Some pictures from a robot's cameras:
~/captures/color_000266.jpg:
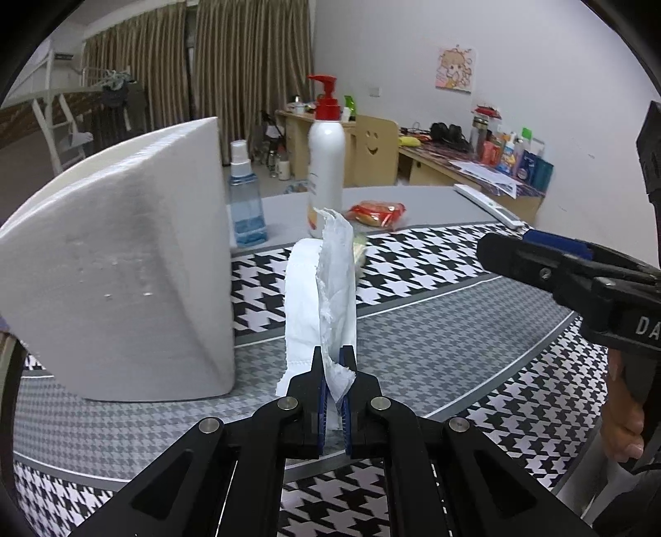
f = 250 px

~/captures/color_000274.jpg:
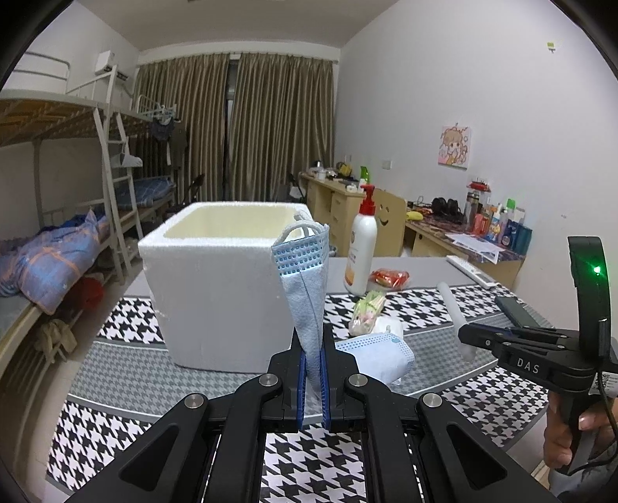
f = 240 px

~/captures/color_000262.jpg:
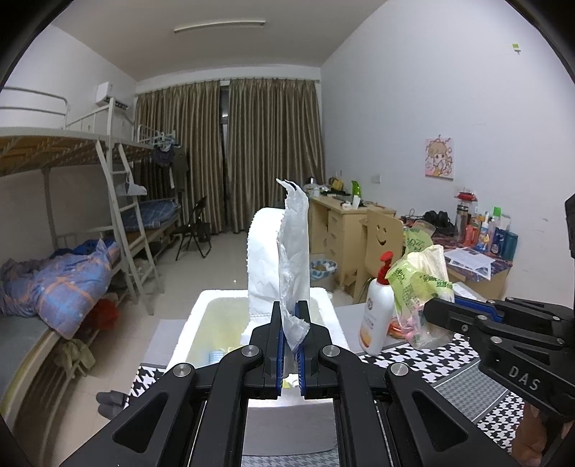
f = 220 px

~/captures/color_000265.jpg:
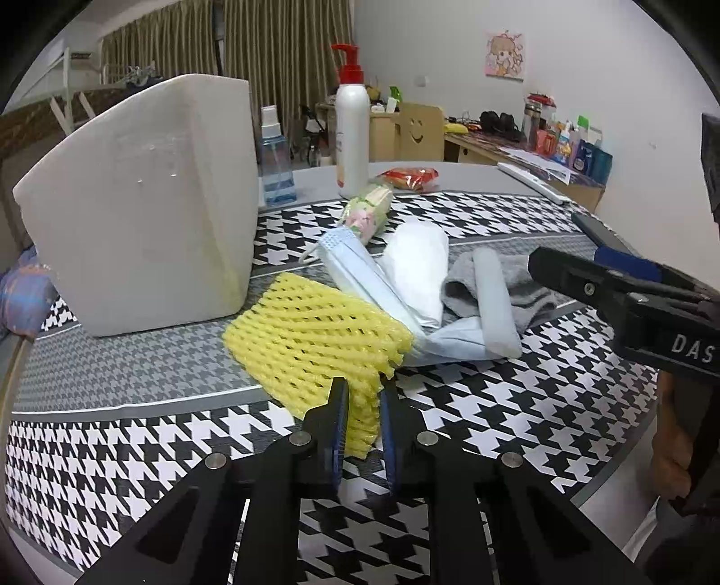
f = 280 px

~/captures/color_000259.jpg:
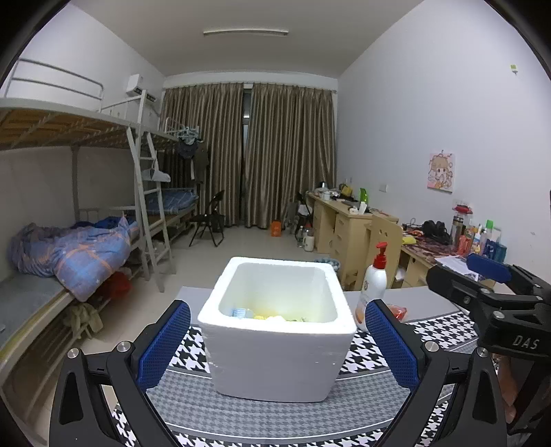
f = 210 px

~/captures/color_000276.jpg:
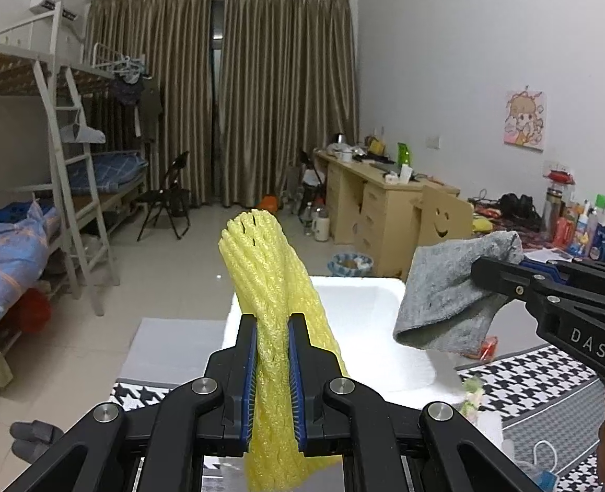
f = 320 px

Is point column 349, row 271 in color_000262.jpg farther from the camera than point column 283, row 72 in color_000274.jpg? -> No
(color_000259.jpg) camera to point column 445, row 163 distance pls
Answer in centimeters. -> 118.2 cm
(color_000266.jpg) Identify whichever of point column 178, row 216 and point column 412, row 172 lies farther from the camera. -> Point column 412, row 172
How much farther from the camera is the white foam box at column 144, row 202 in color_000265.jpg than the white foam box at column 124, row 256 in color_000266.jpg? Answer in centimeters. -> 3.6 cm
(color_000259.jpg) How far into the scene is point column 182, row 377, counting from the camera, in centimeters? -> 27.1 cm
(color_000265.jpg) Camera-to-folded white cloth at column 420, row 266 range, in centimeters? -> 20.9 cm
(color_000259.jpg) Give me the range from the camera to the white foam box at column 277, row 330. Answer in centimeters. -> 20.2 cm
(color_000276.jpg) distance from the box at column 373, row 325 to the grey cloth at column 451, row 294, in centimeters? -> 15.9 cm
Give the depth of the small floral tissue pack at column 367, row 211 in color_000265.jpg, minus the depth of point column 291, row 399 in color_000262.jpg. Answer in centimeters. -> 8.2 cm
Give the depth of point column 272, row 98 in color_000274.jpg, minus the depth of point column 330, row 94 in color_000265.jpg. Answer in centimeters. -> 47.7 cm
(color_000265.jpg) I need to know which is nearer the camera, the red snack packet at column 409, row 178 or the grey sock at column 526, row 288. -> The grey sock
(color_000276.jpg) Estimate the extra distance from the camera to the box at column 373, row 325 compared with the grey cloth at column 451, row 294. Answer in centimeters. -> 14.8 cm
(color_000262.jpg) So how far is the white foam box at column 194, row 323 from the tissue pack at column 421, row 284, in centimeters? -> 23.1 cm
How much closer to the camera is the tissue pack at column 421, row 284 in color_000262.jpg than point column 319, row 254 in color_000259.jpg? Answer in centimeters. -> 273.5 cm
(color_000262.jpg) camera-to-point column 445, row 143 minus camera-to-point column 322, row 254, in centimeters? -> -162.4 cm
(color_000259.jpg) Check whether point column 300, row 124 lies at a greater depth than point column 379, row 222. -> Yes
